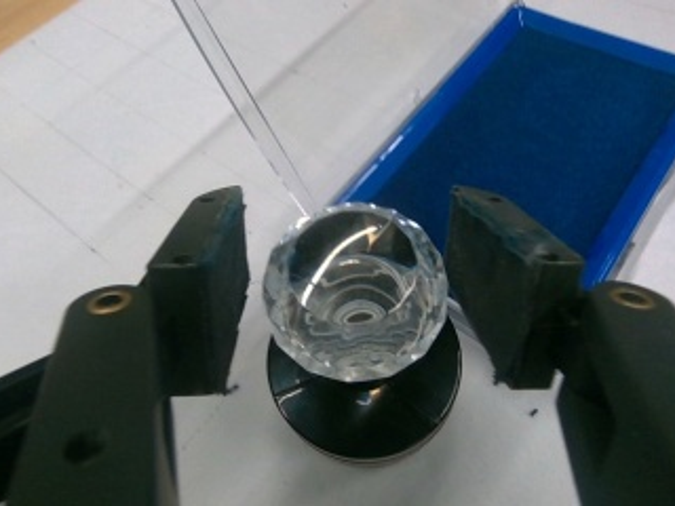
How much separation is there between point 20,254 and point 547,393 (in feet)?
0.642

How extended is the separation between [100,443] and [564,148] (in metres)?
0.163

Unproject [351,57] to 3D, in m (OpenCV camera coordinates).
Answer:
(0.006, -0.092, 0.216)

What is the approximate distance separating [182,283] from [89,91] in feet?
0.634

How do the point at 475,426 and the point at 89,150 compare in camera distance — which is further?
the point at 89,150

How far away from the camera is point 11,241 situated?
0.180 metres

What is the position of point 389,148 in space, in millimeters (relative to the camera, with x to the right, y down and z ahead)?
(18, -37, 164)

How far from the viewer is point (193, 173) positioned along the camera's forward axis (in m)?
0.189

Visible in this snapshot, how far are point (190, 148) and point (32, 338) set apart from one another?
0.314 ft

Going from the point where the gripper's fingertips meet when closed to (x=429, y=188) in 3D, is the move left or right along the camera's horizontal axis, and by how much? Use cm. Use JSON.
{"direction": "right", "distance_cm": 3.0}

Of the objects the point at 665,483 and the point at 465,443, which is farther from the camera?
the point at 465,443

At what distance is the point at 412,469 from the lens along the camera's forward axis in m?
0.128

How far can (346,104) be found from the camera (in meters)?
0.201

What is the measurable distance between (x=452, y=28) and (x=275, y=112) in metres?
0.096

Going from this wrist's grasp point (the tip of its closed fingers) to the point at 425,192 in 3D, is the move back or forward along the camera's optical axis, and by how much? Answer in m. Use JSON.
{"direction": "forward", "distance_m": 0.048}

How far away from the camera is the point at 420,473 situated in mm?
127

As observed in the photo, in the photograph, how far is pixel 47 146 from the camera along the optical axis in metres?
0.205

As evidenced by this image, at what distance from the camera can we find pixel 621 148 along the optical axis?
0.520 ft

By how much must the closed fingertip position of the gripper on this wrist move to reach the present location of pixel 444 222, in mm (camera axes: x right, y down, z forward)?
(33, -5, 42)

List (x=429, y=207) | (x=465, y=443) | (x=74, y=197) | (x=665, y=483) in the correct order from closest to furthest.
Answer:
(x=665, y=483)
(x=465, y=443)
(x=429, y=207)
(x=74, y=197)

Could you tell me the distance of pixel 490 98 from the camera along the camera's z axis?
0.574ft

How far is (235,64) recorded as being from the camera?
22.2 centimetres

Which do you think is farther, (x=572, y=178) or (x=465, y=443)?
(x=572, y=178)

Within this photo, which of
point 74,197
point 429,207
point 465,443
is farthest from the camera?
point 74,197

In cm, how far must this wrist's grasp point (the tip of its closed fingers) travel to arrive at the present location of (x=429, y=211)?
5.4

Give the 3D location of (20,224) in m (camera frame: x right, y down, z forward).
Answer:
(-0.131, -0.012, 0.184)

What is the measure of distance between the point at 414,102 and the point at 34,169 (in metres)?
0.170
